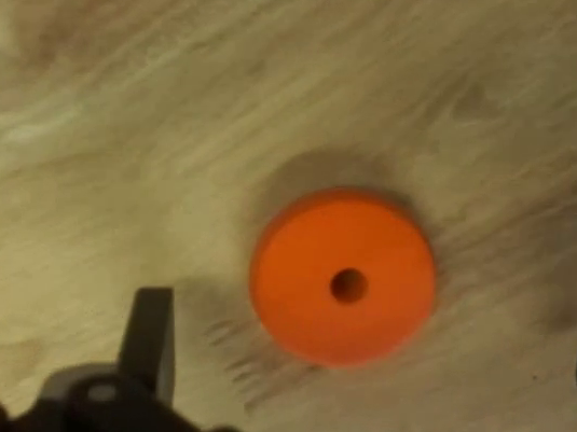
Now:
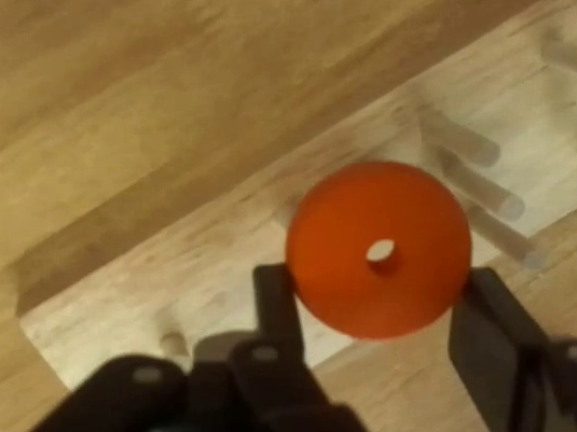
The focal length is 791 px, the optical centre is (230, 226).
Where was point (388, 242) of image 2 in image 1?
moved
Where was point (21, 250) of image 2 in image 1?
out of view
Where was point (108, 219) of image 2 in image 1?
out of view
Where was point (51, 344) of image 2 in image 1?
out of view
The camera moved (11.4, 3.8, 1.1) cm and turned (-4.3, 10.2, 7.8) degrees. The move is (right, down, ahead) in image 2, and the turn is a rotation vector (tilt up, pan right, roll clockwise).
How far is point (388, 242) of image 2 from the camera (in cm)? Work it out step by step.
Same point in image 1: it moved, so can't triangulate
Estimated depth ≈ 16.5 cm
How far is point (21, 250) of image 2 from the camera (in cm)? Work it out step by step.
Same point in image 1: out of view, so can't triangulate
Estimated depth ≈ 18.9 cm
